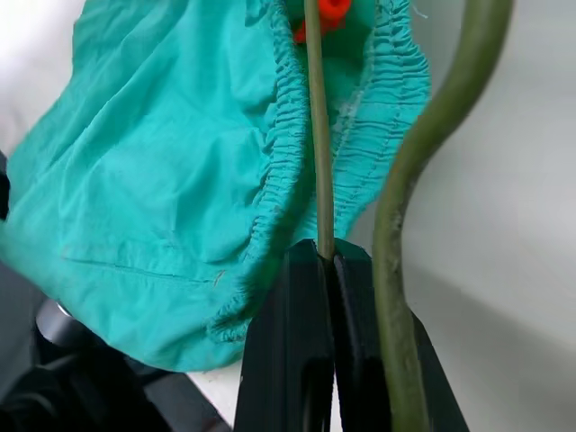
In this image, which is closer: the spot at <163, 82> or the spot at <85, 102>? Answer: The spot at <163, 82>.
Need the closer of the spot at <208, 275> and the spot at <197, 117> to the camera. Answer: The spot at <208, 275>.
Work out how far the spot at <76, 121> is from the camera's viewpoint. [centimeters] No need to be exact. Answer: 23 cm.
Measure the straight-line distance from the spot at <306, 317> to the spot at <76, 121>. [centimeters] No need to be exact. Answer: 24 cm.
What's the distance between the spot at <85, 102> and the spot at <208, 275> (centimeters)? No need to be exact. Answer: 17 cm.
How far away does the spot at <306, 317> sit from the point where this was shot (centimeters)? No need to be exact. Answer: 6 cm.
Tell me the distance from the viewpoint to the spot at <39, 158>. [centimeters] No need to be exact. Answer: 24 cm.
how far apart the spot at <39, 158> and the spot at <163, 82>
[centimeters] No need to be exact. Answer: 12 cm.
